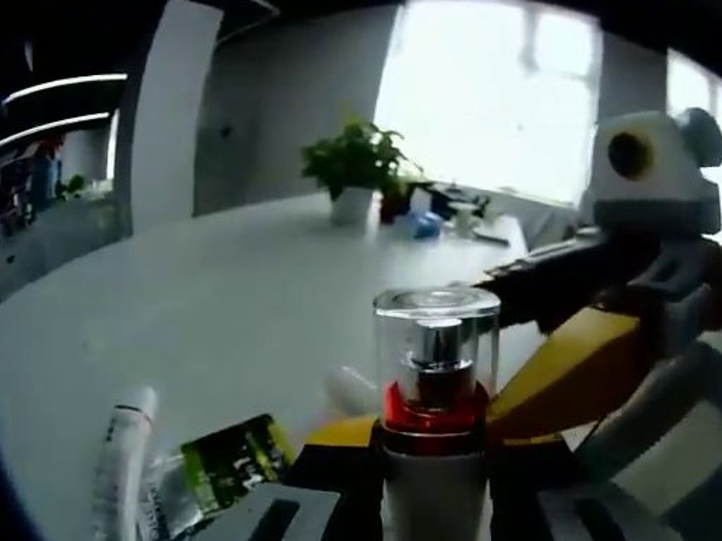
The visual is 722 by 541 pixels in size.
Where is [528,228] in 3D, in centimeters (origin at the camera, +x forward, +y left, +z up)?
(192.0, -119.5, 32.1)

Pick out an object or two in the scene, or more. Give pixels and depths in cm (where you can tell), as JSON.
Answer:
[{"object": "pump bottle", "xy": [435, 429], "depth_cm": 8.0}, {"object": "white tube", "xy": [122, 477]}, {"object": "sachet", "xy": [234, 462], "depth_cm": 18.9}]

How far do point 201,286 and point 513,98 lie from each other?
230.7 cm

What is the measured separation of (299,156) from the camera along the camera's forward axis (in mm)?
2508

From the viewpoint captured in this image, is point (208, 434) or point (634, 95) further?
point (634, 95)

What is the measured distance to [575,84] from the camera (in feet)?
4.99

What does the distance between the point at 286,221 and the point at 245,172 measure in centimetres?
208.7

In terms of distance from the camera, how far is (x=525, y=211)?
1.91 m

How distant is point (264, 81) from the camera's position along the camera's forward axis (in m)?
2.37

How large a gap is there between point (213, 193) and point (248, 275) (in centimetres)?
279.1

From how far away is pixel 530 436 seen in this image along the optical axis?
0.07 m

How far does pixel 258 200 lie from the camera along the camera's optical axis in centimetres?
276.1

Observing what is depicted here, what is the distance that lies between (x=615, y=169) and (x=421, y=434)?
0.497 ft

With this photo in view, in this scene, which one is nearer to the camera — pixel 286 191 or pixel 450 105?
pixel 450 105

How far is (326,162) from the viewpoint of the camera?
938 mm

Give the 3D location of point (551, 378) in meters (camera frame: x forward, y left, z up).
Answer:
(0.061, -0.047, -0.027)

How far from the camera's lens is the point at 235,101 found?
2487mm

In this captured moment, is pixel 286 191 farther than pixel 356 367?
Yes
